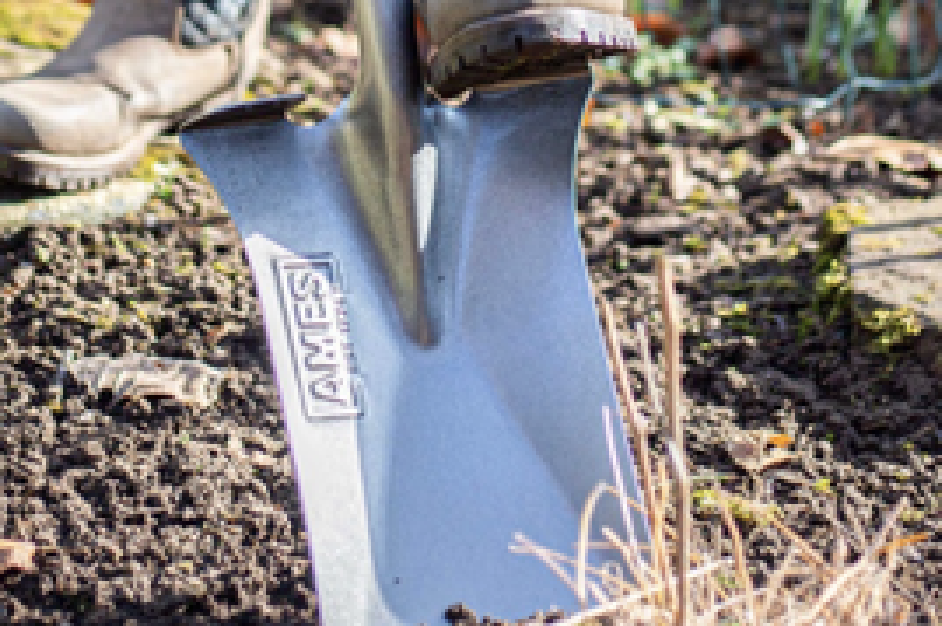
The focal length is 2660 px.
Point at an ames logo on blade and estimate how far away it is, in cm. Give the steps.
Position in the image: (320, 337)
Edge pixels: (302, 260), (334, 417)
Span in the image = √((334 - 302)² + (417 - 260)²) = 160 px
True span ≈ 7.6 cm
Depth = focal length × true span / span in the image = 2660 × 7.6 / 160 = 126.3 cm
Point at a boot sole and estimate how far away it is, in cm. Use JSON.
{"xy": [78, 162], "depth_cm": 153.6}
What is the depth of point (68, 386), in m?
1.396
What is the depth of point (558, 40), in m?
1.260
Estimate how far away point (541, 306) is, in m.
1.277
